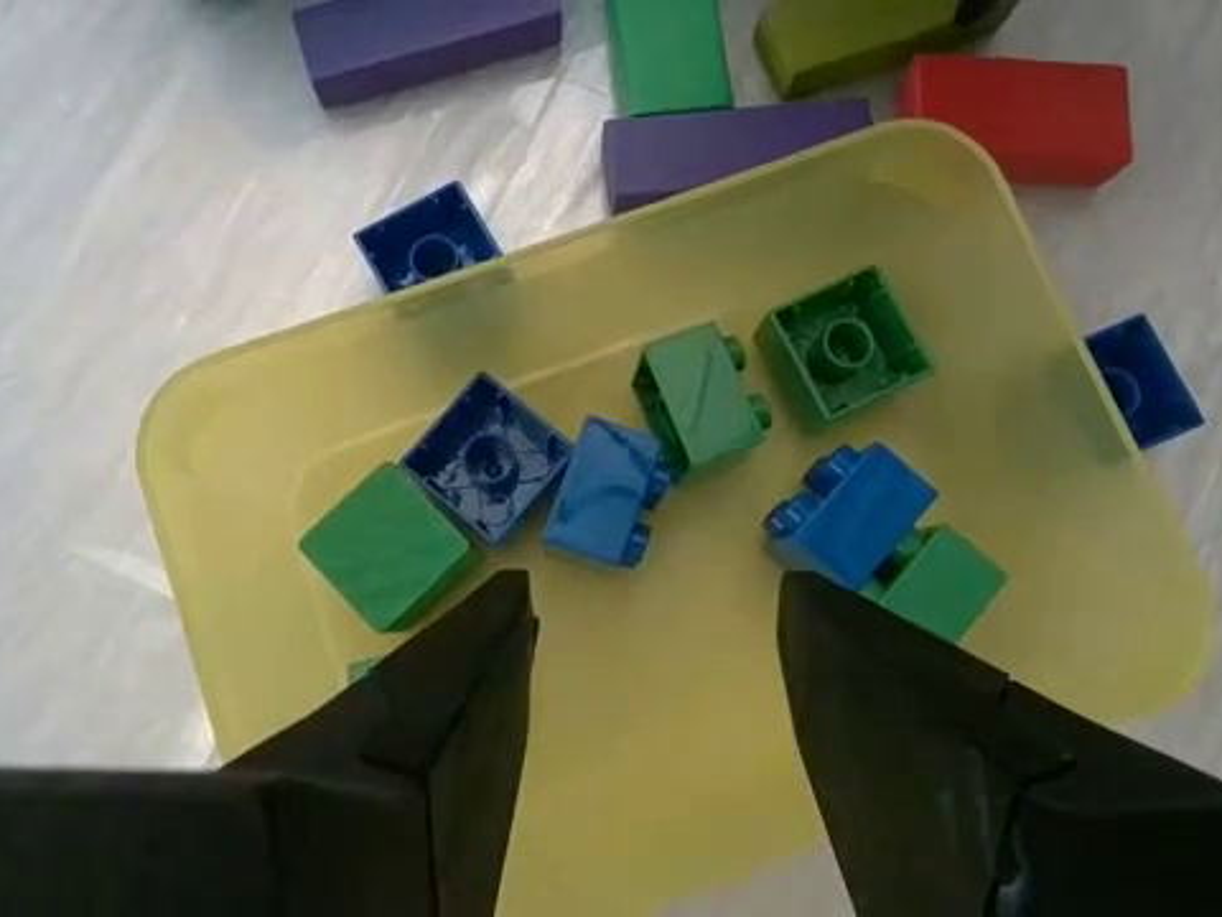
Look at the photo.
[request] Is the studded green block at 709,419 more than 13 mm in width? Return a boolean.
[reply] True
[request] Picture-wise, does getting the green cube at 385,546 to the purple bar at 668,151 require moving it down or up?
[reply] up
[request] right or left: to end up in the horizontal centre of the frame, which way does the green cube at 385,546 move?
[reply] right
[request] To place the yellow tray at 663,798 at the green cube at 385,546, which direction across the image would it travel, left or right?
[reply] left
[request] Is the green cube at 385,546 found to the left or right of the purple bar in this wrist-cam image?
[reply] left
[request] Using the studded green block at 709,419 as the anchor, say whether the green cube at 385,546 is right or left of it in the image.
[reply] left
